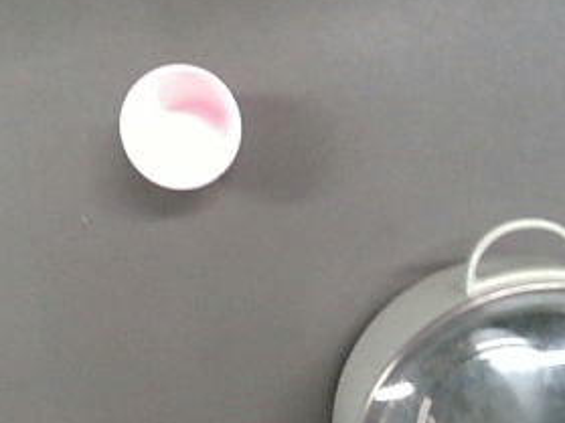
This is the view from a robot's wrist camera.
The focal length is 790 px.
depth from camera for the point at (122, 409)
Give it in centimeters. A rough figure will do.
58 cm
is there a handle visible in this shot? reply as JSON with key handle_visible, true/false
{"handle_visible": true}
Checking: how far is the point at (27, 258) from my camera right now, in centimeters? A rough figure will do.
58 cm
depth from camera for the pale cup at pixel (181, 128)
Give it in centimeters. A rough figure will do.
57 cm
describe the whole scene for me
Top-down view of a plain gray surface. A round white cup-like object with a pink patch inside sits at the upper left. At the lower right, partly out of frame, is a light-colored pot with a shiny, apparently glass lid and a loop handle.
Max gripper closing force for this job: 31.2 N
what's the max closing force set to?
31.2 N
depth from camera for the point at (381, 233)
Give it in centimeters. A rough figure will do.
58 cm
